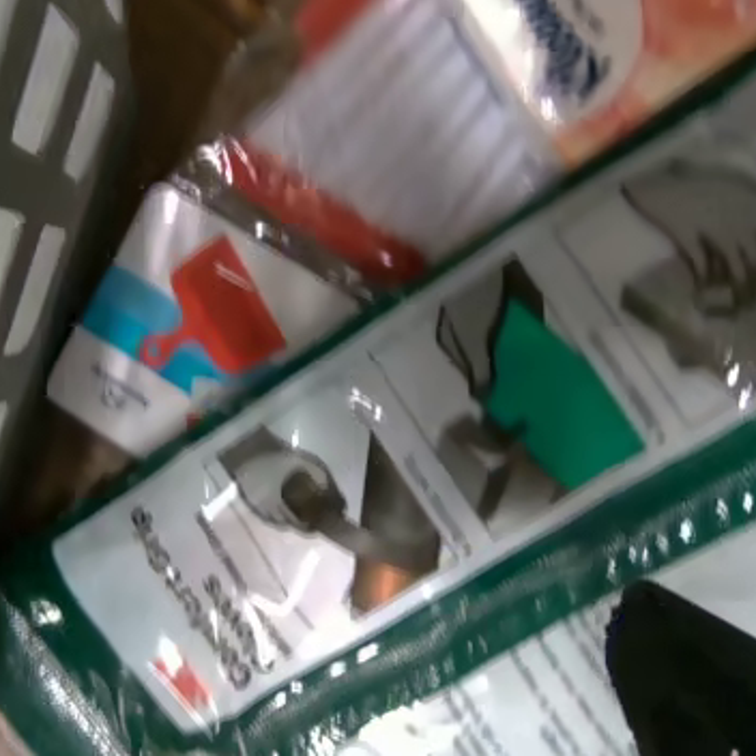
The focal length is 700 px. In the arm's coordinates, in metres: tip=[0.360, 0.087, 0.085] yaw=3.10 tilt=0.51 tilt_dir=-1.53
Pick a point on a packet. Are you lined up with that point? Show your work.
Packet: at (469, 86)
Where the gripper would land: (298, 522)
Error right in the image ≈ 0.040 m
Error up in the image ≈ 0.103 m
Image right, in the arm's axes = (cos(yaw), sin(yaw)) = (cos(3.10), sin(3.10)) = (-0.999, 0.042)
Image up, in the arm's axes = (-sin(yaw), cos(yaw)) = (-0.042, -0.999)
Move = error right · image right + error up · image up = 0.040 · (-0.999, 0.042) + 0.103 · (-0.042, -0.999) = (-0.044, -0.101) m
Target = tip + move = (0.360, 0.087) + (-0.044, -0.101) = (0.316, -0.014) m
Length of the move = √((-0.044)² + (-0.101)²) = 0.110 m
Lined up (within 0.02 m)? 0.110 ≥ 0.02, so no
